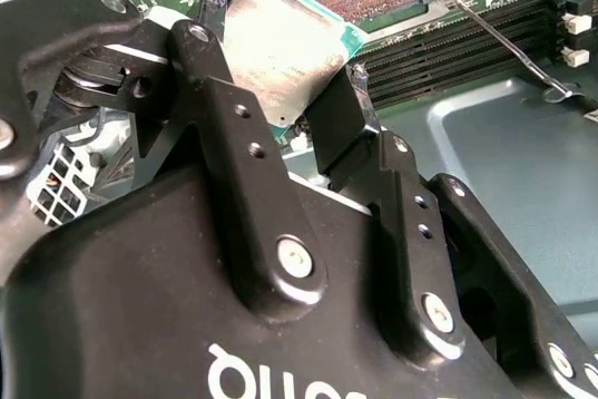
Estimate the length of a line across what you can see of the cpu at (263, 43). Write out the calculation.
Physical size ~ 4.2 cm
Opposite edges: (225, 18), (327, 84)
Size in pixels = sqrt((327 - 225)**2 + (84 - 18)**2) = 121 px
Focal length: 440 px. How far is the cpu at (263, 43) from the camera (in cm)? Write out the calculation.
Distance = focal length * physical size / size in pixels = 440 * 4.2 / 121 = 15.3 cm
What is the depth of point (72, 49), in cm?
8.9
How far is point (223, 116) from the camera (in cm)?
8.9
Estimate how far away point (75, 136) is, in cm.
29.1
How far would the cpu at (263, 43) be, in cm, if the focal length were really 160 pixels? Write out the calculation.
Distance = focal length * physical size / size in pixels = 160 * 4.2 / 121 = 5.6 cm
